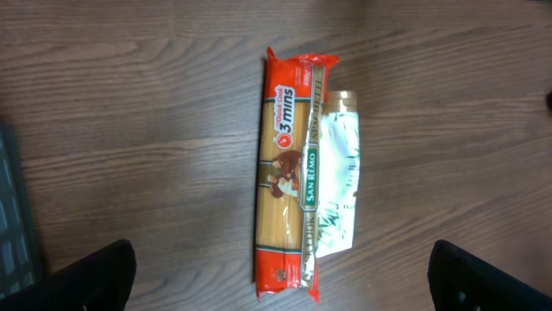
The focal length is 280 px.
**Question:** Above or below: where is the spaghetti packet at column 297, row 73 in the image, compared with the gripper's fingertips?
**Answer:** The spaghetti packet at column 297, row 73 appears above the gripper's fingertips in the image.

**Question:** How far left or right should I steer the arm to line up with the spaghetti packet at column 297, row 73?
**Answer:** 2.5 centimetres right, approximately.

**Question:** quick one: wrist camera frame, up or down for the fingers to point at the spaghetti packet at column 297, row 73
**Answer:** The answer is up.

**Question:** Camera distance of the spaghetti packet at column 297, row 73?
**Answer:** Somewhere near 33.3 centimetres.

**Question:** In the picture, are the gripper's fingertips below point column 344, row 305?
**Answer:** No.

